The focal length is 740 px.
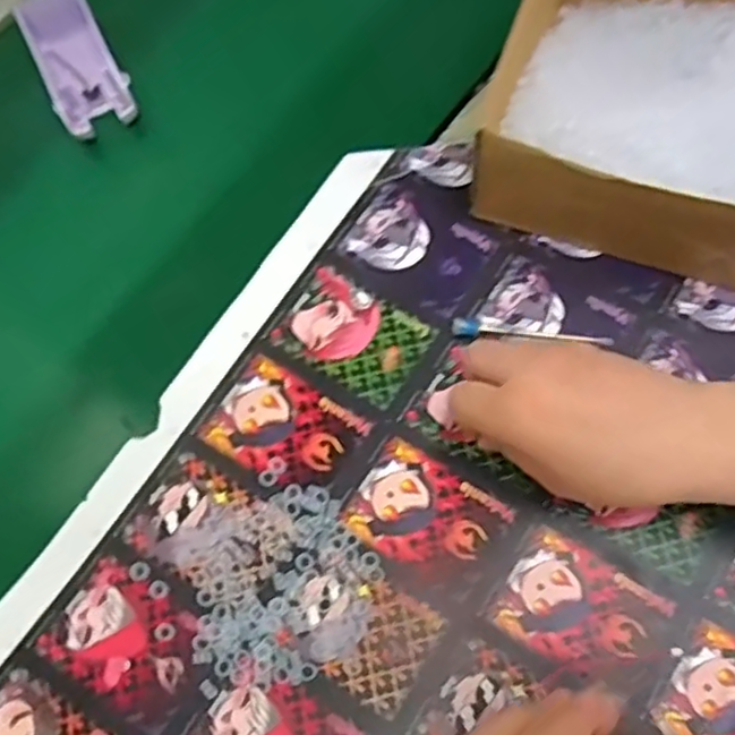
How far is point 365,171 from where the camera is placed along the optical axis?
1.515ft

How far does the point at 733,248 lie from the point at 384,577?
0.256 meters

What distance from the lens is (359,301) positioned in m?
0.438

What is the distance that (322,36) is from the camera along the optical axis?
707 mm

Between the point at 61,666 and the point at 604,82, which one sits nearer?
the point at 61,666

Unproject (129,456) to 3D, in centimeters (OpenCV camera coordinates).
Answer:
(-12.8, 5.1, 41.6)

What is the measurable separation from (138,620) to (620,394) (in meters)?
0.262

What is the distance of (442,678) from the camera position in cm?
35.0

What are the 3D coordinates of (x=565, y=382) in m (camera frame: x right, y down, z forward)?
(0.089, 0.008, 0.323)

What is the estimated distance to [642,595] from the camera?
0.351 meters

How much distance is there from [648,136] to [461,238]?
116mm

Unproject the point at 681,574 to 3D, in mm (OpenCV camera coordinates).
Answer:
(158, 105, 351)

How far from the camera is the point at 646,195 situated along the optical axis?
0.373 m

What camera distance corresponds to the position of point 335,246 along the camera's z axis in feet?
1.478

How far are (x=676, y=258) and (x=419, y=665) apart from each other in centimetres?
26.5

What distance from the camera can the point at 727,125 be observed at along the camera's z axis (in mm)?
404

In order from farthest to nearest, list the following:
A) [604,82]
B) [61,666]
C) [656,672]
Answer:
[604,82] > [61,666] > [656,672]

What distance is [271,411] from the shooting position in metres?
0.418

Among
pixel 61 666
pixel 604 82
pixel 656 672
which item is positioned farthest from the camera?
pixel 604 82

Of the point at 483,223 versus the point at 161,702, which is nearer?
the point at 161,702

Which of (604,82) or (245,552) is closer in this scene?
(245,552)

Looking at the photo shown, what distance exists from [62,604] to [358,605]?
152 millimetres

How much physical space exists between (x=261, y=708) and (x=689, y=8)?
18.19 inches
